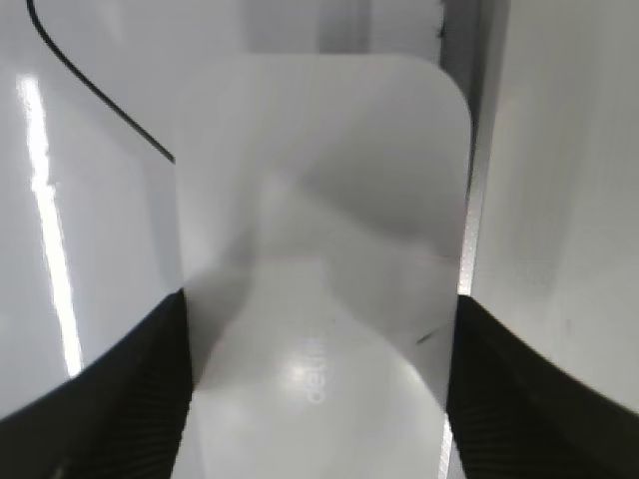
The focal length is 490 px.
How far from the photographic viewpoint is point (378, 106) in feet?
0.328

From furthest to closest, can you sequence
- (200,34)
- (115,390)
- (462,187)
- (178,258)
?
(178,258)
(200,34)
(462,187)
(115,390)

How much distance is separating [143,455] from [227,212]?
4.8 cm

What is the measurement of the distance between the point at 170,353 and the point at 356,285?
0.041 m

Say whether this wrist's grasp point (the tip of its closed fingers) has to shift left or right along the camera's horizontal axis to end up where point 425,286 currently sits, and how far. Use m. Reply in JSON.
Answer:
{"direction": "right", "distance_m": 0.024}

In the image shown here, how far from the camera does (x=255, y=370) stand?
0.376 feet

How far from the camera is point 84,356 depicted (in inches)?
7.67

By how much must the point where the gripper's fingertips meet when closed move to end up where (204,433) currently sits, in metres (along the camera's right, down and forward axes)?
(-0.028, 0.027, 0.000)

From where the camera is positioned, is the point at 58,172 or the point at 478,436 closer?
the point at 478,436

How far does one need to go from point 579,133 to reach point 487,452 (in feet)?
0.352

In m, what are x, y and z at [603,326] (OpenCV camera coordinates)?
(0.101, 0.038, 0.178)

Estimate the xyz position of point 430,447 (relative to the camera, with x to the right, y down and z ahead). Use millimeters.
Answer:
(26, 54, 119)

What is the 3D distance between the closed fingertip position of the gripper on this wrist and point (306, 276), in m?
0.019

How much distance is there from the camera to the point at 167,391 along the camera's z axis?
0.095 meters

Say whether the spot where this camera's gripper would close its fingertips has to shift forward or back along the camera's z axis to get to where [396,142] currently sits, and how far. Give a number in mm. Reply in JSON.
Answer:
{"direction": "back", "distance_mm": 20}

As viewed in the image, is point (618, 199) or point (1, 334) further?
point (1, 334)

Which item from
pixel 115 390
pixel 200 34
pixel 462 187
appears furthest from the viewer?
pixel 200 34

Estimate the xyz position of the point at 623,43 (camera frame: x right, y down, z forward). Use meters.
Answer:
(0.088, -0.052, 0.144)

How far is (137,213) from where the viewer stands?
0.170m

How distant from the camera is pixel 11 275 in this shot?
184 mm

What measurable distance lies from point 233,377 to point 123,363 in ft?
0.115

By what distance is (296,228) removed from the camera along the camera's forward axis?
106 millimetres

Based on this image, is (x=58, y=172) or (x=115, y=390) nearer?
(x=115, y=390)

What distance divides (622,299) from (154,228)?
166mm

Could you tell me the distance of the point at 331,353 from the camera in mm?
112

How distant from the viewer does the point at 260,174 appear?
10.4 cm

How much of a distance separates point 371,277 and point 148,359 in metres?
0.048
